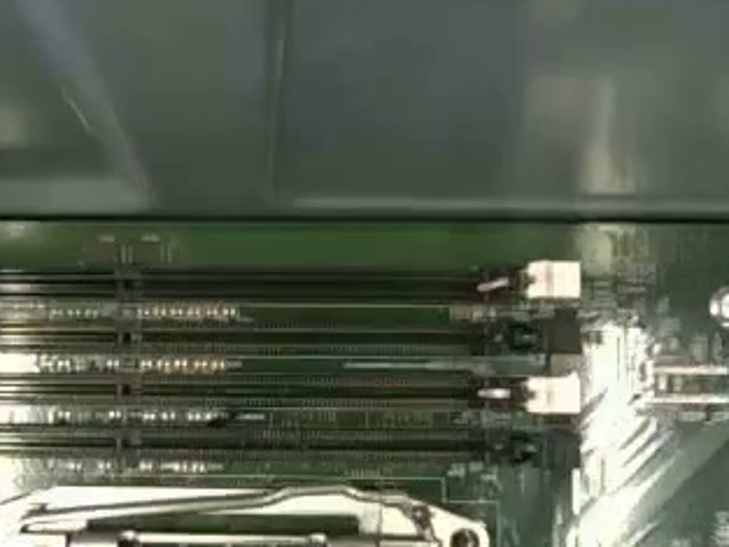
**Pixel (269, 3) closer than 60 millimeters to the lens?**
No.

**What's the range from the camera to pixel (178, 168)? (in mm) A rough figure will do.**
Roughly 149 millimeters.

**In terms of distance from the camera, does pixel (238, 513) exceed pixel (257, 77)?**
Yes.

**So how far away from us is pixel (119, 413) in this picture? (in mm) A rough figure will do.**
Roughly 175 millimeters.

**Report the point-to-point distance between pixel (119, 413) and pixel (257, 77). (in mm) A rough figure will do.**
Roughly 90 millimeters.

